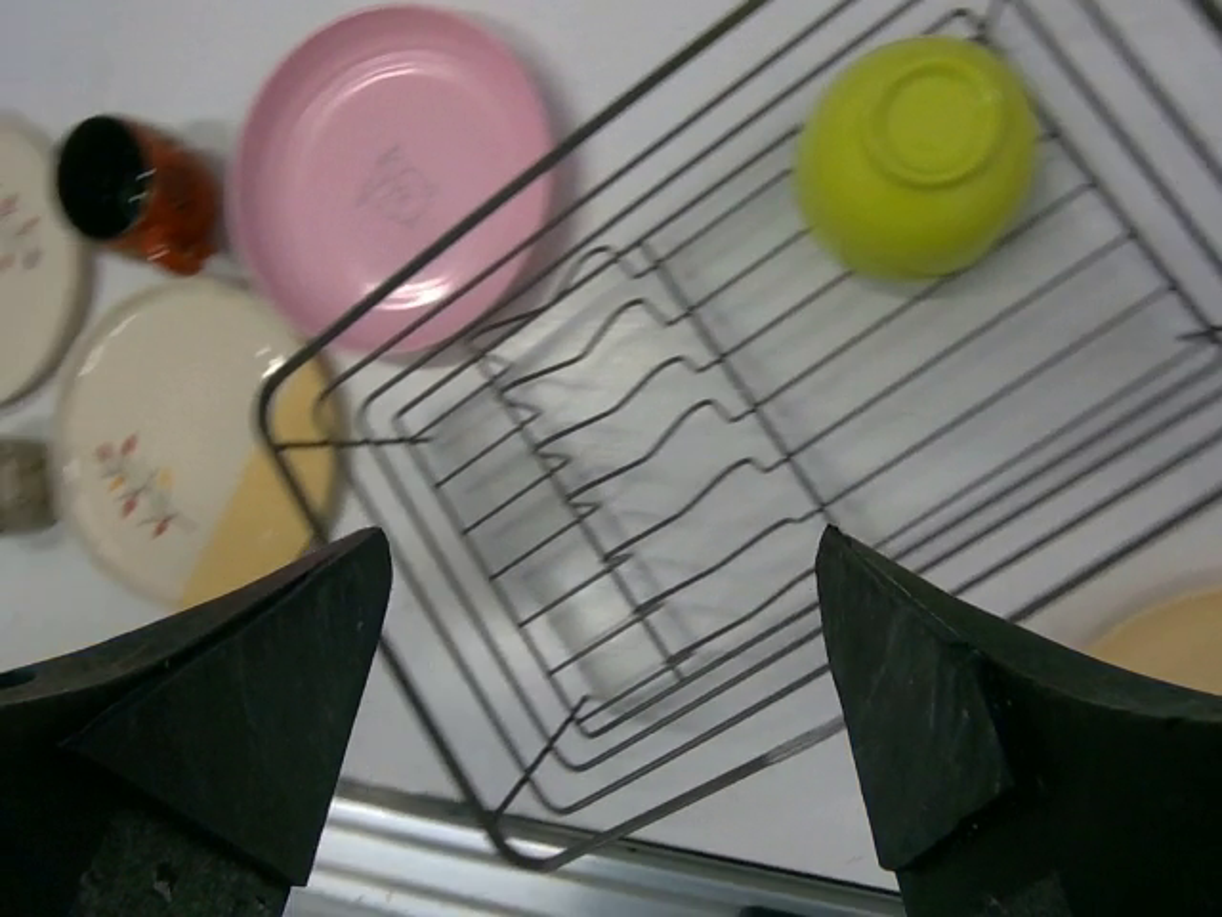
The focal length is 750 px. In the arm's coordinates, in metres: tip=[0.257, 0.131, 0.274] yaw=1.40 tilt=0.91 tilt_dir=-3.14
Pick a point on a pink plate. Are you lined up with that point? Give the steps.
Pink plate: at (401, 115)
Spot straight below the gripper: (731, 494)
Error right in the picture: about -0.193 m
Error up in the picture: about 0.224 m
Picture right, in the arm's axes = (cos(yaw), sin(yaw)) = (cos(1.40), sin(1.40)) = (0.170, 0.985)
Picture up, in the arm's axes = (-sin(yaw), cos(yaw)) = (-0.985, 0.170)
Move = error right * picture right + error up * picture up = -0.193 * (0.170, 0.985) + 0.224 * (-0.985, 0.170) = (-0.253, -0.152) m
New position = tip + move = (0.257, 0.131) + (-0.253, -0.152) = (0.004, -0.021) m
Length of the move = sqrt((-0.253)^2 + (-0.152)^2) = 0.295 m
Lined up (within 0.02 m)? 0.295 >= 0.02, so no
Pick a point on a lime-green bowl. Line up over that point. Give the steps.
Lime-green bowl: at (913, 167)
Spot straight below the gripper: (731, 494)
Error right in the picture: about 0.084 m
Error up in the picture: about 0.140 m
Picture right, in the arm's axes = (cos(yaw), sin(yaw)) = (cos(1.40), sin(1.40)) = (0.170, 0.985)
Picture up, in the arm's axes = (-sin(yaw), cos(yaw)) = (-0.985, 0.170)
Move = error right * picture right + error up * picture up = 0.084 * (0.170, 0.985) + 0.140 * (-0.985, 0.170) = (-0.124, 0.107) m
New position = tip + move = (0.257, 0.131) + (-0.124, 0.107) = (0.133, 0.238) m
Length of the move = sqrt((-0.124)^2 + 0.107^2) = 0.164 m
Already lined up (within 0.02 m)? 0.164 >= 0.02, so no
